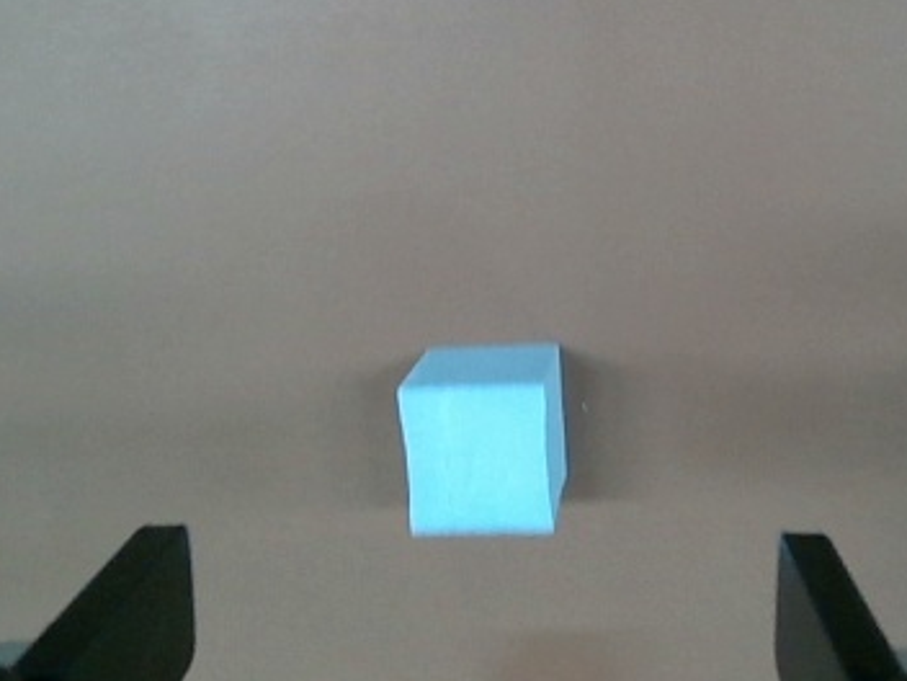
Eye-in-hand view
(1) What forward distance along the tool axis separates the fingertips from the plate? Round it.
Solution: Not in view.
